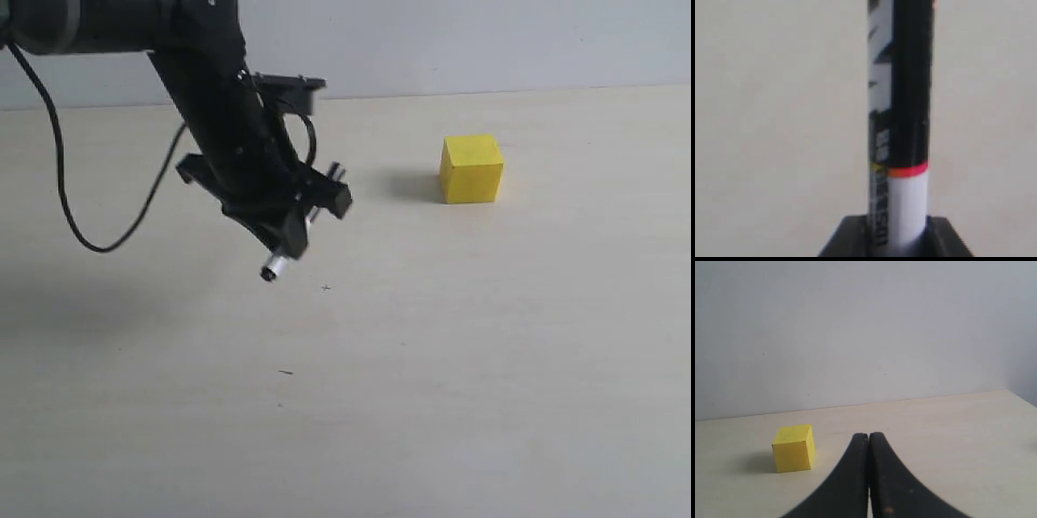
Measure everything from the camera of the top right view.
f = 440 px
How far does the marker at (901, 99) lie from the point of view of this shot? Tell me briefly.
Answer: 9.8 centimetres from the camera.
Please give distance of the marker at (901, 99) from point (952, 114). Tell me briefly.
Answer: About 11.0 centimetres, straight-line.
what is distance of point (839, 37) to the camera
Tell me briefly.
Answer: Close to 19.0 centimetres.
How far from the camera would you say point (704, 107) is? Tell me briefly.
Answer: Roughly 19.0 centimetres from the viewpoint.
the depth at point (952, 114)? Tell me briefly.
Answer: Depth: 20.3 centimetres.
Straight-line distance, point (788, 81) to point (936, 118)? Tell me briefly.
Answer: Close to 6.9 centimetres.
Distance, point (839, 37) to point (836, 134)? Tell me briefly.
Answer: Estimated: 4.3 centimetres.
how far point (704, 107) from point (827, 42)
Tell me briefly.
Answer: Approximately 5.8 centimetres.
